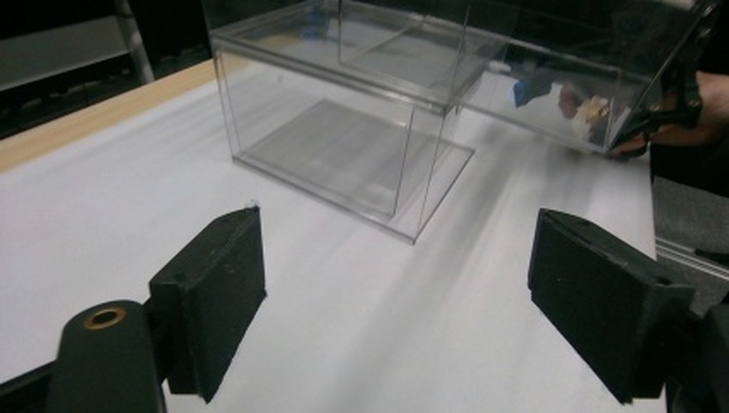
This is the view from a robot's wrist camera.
Prompt: I need to know: is the spot at (176, 55) over 4000 mm from the camera? Write 1 for yes and 0 for no.
Response: 0

Prompt: Is it the case that the spot at (43, 250) is closer to the camera than the spot at (24, 110)? Write 1 for yes and 0 for no.
Response: 1

Prompt: Please report how much more distance separates the camera from the spot at (678, 229) than from the spot at (468, 314).
Response: About 1047 mm.

Prompt: Let me know the depth of the spot at (365, 382).
Response: Estimated at 212 mm.

Prompt: Depth of the spot at (52, 188) from the viewer?
Response: 306 mm, roughly.

